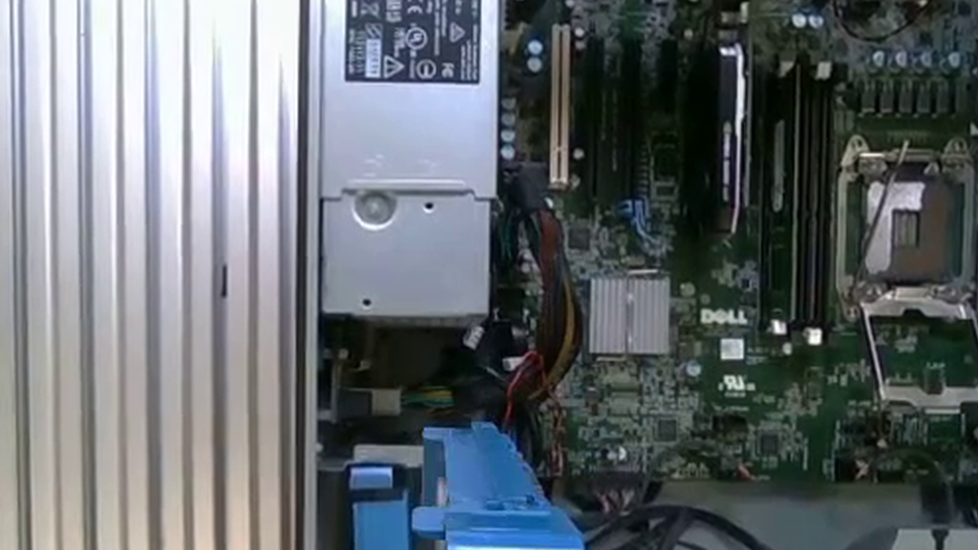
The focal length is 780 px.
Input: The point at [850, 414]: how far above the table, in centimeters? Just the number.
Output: 2.4
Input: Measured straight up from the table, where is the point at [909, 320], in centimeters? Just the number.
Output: 2.6
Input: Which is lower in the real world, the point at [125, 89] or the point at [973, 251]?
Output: point at [125, 89]
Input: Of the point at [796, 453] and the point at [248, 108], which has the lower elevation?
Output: point at [248, 108]
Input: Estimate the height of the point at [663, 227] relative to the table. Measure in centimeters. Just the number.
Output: 2.8
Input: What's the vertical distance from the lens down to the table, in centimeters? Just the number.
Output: 46.0
